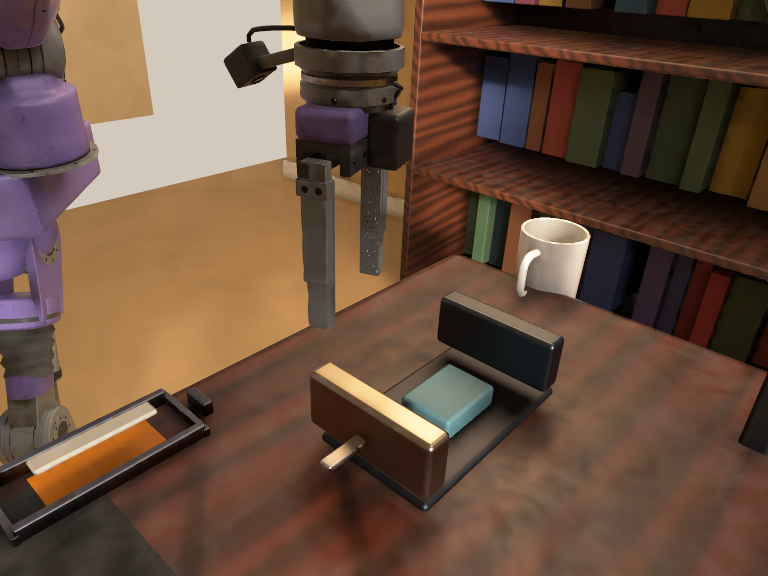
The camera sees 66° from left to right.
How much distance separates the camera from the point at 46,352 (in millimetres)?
1038

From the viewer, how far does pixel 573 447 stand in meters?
0.53

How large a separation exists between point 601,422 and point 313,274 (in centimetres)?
33.1

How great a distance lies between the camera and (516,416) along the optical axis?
0.55m

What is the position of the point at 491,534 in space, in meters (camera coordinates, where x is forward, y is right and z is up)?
(0.444, 0.081, -0.185)

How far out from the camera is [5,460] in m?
1.02

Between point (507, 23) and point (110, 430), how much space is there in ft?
7.33

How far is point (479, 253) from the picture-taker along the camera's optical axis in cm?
246.5

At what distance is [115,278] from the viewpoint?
241.4 cm

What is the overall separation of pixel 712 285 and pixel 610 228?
43.6cm

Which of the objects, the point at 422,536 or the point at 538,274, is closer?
the point at 422,536

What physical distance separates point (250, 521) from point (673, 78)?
1.84 metres

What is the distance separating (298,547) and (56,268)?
843 mm

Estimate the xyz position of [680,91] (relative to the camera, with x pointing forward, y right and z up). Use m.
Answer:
(1.779, 0.891, 0.591)

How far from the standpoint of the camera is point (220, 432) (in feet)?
1.73

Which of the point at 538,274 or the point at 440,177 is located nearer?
the point at 538,274

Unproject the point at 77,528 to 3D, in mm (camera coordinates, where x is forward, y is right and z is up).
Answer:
(435, -225, -177)

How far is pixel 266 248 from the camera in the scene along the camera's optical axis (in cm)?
272.1

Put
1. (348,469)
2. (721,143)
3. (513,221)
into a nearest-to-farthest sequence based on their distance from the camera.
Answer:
1. (348,469)
2. (721,143)
3. (513,221)

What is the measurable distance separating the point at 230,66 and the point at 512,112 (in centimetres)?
192.8

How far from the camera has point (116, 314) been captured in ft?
7.13

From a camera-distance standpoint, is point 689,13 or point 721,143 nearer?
point 689,13

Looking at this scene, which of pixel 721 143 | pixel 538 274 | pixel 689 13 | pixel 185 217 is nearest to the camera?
pixel 538 274
